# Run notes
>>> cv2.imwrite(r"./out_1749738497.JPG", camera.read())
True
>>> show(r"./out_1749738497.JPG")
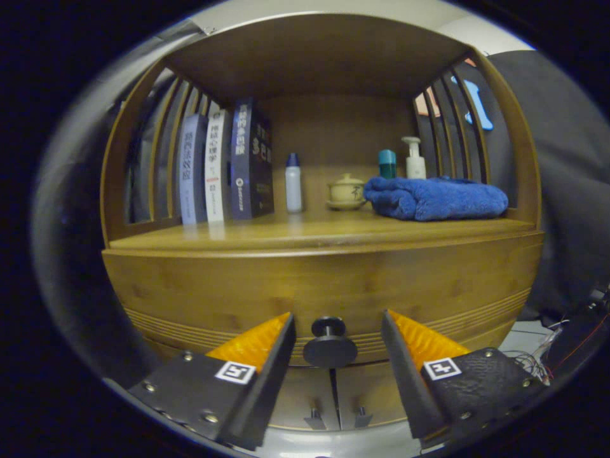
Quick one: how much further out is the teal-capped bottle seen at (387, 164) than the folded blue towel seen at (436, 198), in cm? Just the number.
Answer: 20.6
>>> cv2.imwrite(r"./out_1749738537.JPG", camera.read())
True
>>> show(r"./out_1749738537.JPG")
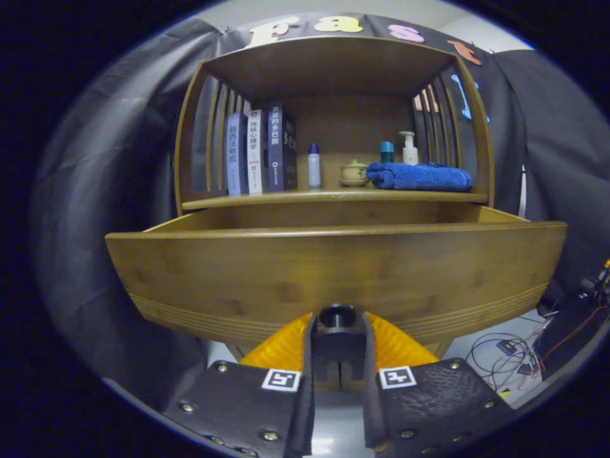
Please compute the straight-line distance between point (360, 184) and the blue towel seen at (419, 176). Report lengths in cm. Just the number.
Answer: 22.0
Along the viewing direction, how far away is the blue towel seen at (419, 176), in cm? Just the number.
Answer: 30.1
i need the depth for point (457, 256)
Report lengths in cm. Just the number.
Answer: 13.1
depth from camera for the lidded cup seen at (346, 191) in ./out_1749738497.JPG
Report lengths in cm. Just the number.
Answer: 39.3
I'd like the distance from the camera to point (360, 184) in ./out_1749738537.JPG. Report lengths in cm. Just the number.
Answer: 51.4
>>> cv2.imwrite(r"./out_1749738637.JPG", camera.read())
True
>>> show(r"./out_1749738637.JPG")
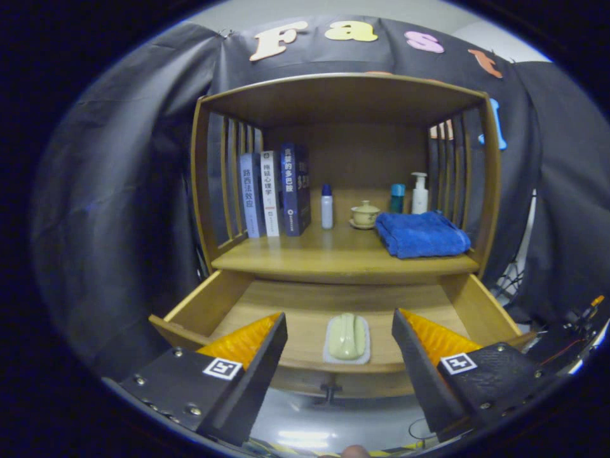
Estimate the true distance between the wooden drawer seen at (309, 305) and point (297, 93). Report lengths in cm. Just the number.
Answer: 51.5
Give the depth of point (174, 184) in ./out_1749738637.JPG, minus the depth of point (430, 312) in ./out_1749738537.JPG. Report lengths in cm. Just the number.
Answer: 52.6
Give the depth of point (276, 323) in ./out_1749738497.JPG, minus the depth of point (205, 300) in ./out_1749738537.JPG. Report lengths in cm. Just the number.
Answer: -4.1
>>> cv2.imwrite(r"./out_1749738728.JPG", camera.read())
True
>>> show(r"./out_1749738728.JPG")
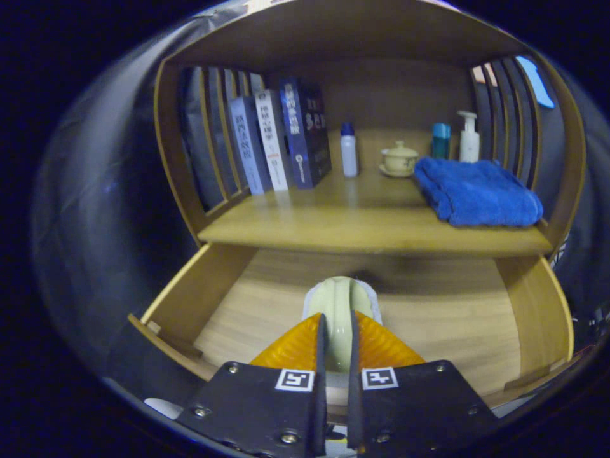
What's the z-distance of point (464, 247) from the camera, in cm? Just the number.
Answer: 18.3
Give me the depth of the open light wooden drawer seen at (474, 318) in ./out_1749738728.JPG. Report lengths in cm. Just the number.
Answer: 19.5
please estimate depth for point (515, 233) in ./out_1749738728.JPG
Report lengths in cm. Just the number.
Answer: 17.2
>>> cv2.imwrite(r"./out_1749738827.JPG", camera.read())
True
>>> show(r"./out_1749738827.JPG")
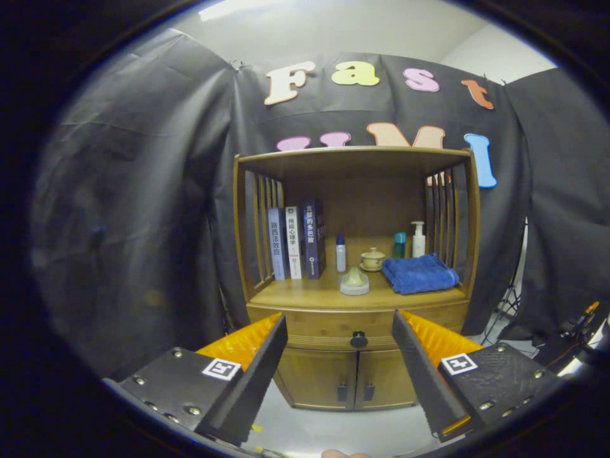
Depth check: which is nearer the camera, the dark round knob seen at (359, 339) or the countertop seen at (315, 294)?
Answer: dark round knob
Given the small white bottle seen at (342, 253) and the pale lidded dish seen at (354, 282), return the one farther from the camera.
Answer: small white bottle
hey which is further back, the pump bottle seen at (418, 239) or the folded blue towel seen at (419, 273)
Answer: pump bottle
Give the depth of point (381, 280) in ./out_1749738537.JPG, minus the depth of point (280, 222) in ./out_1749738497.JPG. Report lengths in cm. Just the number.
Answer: -12.6
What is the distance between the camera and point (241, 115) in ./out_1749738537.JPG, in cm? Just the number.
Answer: 44.8
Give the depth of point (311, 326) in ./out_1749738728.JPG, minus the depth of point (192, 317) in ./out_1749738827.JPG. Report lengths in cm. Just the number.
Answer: -59.2
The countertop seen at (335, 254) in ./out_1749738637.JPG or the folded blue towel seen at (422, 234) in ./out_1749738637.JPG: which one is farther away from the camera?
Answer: countertop
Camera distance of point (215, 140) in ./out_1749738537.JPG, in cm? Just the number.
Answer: 44.9
